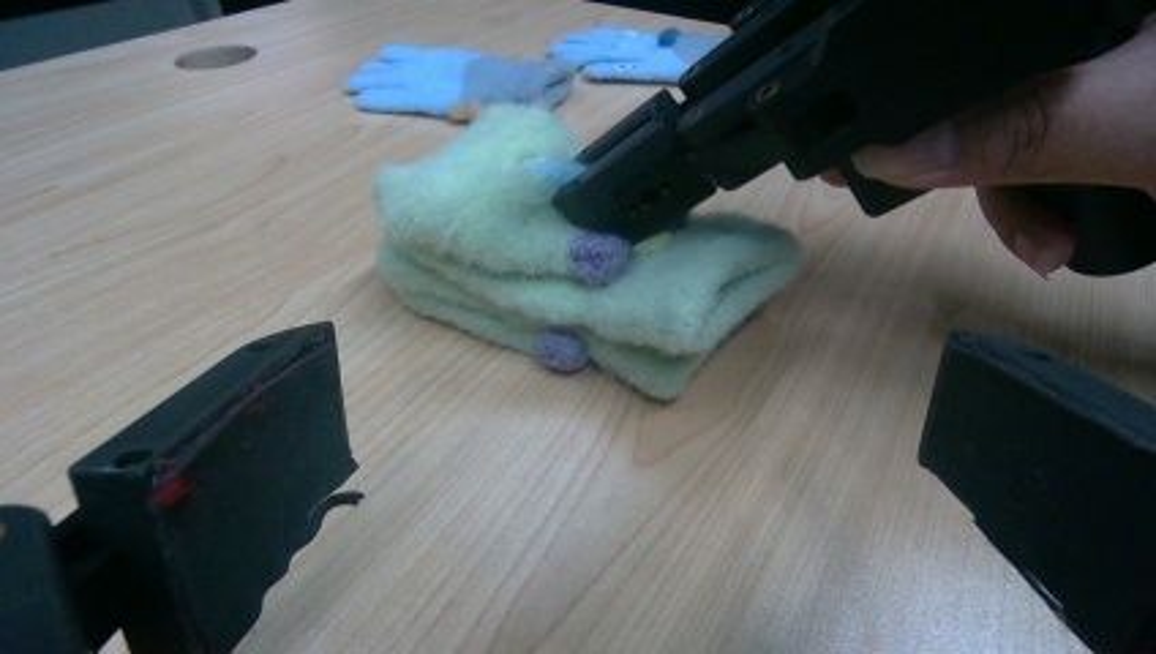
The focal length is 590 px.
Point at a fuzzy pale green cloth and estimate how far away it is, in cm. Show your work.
Position in the image: (483, 268)
Edge pixels: (391, 166), (727, 336)
Size in pixels = √((727 - 391)² + (336 - 166)²) = 377 px
True size ≈ 10.9 cm
Distance from the camera = focal length × true size / size in pixels = 590 × 10.9 / 377 = 17.1 cm
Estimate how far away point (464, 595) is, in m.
0.12
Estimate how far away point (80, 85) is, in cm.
35.0
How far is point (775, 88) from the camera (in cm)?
11.5
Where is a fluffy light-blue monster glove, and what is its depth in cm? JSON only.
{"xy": [440, 83], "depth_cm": 32.2}
